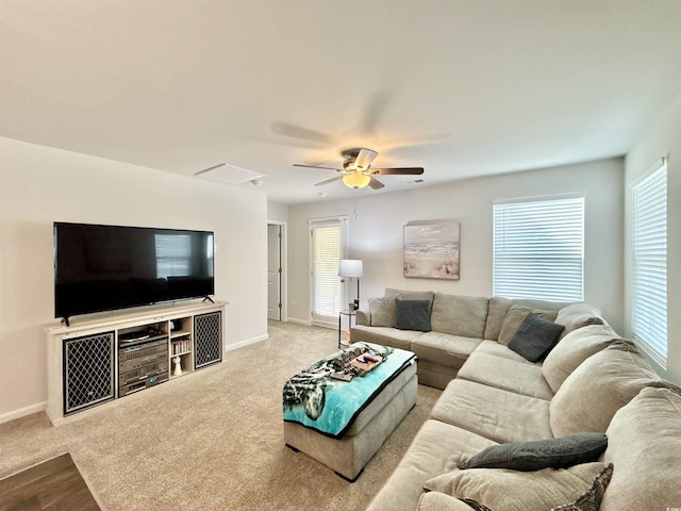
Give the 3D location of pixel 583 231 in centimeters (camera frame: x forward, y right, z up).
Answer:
(331, 285, 28)

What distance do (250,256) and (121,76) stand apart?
318 cm

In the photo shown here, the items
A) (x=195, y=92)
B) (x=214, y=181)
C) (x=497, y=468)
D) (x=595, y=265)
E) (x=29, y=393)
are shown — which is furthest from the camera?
(x=214, y=181)

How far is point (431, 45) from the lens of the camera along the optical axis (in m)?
1.41

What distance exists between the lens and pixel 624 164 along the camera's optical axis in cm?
308

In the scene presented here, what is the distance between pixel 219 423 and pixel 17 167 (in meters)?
2.95

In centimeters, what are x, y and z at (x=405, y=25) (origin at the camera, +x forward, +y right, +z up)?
(129, 30, 105)

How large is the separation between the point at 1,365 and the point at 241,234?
2.77m

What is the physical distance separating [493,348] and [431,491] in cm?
227

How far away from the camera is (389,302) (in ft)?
13.1

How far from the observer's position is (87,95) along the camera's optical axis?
1.85m

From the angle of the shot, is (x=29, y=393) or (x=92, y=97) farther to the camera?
(x=29, y=393)

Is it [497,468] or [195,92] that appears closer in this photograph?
[497,468]

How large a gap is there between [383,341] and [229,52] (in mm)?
3124

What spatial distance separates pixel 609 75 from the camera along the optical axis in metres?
1.65

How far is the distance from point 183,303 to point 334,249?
2.73 m

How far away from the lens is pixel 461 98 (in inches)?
74.8

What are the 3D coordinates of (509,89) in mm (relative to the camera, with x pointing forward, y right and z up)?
(1798, 1074, 1054)

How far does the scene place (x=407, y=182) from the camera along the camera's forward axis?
4.13 metres

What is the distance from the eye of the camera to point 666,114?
2029 millimetres

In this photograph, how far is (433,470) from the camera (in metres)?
1.32

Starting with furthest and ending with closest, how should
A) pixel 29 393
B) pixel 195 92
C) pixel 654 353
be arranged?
pixel 29 393 → pixel 654 353 → pixel 195 92
